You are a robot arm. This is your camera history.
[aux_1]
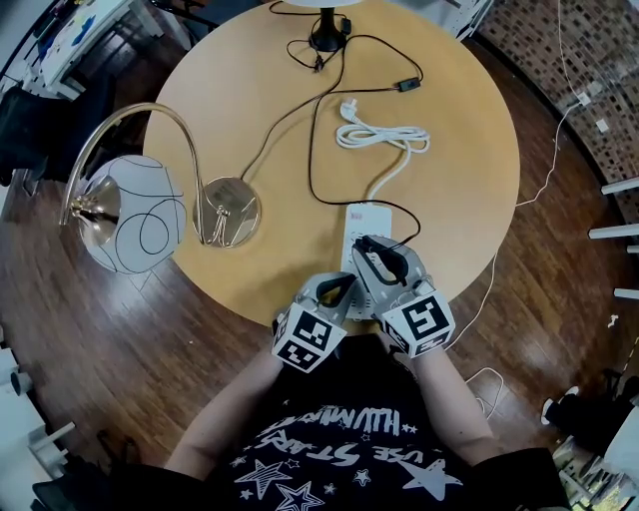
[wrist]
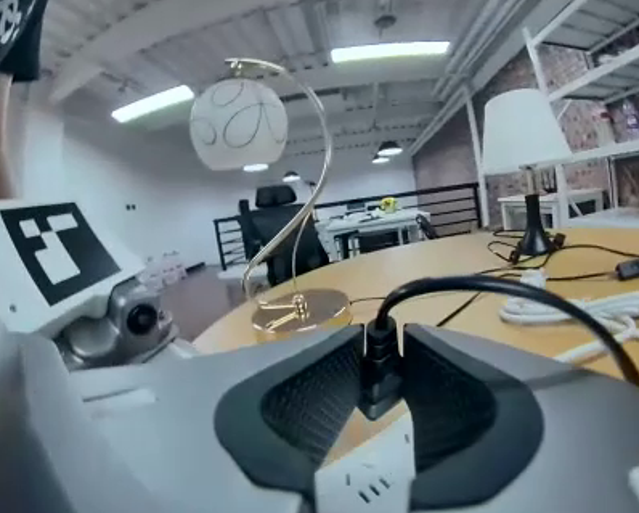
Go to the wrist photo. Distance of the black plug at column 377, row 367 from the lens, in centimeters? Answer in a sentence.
The camera is separated from the black plug at column 377, row 367 by 10.5 centimetres.
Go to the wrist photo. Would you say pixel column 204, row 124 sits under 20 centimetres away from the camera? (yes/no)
no
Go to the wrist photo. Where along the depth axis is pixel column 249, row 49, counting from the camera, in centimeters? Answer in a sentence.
From where the picture was taken, pixel column 249, row 49 is about 224.9 centimetres away.
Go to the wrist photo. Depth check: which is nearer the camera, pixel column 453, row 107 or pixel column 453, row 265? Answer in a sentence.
Comparing pixel column 453, row 107 and pixel column 453, row 265, the smaller distance from the camera belongs to pixel column 453, row 265.
